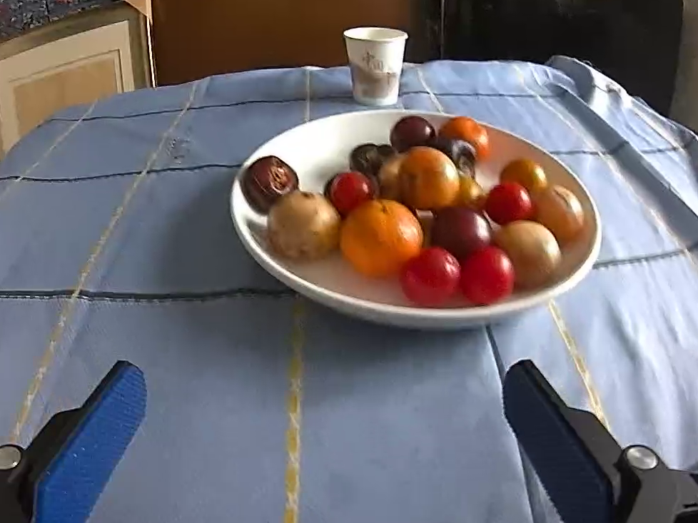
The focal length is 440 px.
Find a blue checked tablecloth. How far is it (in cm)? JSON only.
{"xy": [188, 274], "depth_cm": 28.5}
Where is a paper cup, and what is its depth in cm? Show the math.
Pixel: (375, 65)
Opposite edges: (348, 65), (402, 68)
Apparent span = √((402 − 348)² + (68 − 65)²) = 54 px
True span ≈ 6.2 cm
Depth = focal length × true span ÷ apparent span = 440 × 6.2 ÷ 54 = 50.5 cm
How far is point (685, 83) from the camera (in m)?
1.169
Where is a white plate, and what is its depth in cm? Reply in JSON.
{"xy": [309, 142], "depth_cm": 36.9}
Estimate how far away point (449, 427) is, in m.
0.192
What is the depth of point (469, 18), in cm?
111.1
